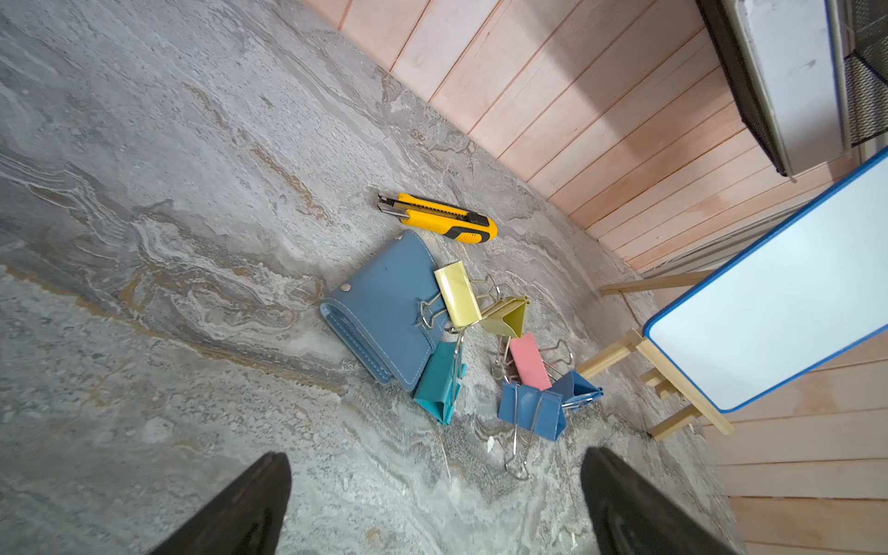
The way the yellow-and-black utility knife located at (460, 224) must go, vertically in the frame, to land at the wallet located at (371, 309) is down.
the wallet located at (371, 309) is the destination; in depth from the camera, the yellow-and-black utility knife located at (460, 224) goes closer
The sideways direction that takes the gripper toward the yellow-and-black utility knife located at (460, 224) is right.
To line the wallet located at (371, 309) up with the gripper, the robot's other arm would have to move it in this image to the right.
